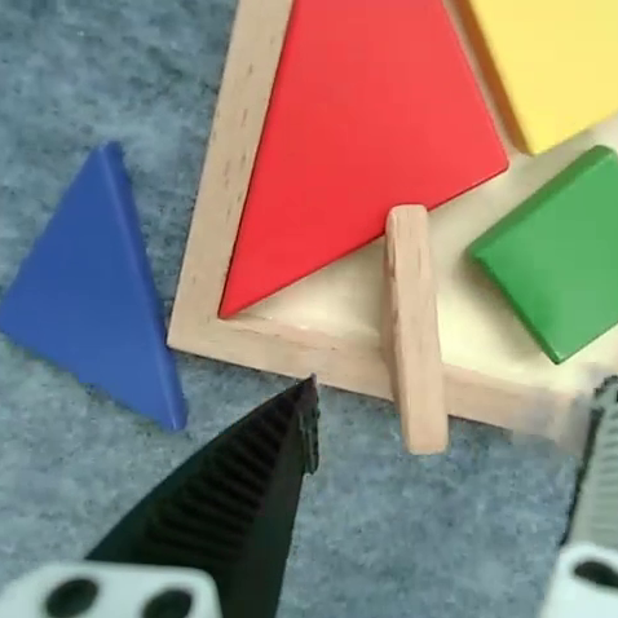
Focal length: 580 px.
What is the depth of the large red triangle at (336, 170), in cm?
11.2
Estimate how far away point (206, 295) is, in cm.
12.6
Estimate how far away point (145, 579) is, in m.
0.073
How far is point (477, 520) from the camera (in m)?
0.162
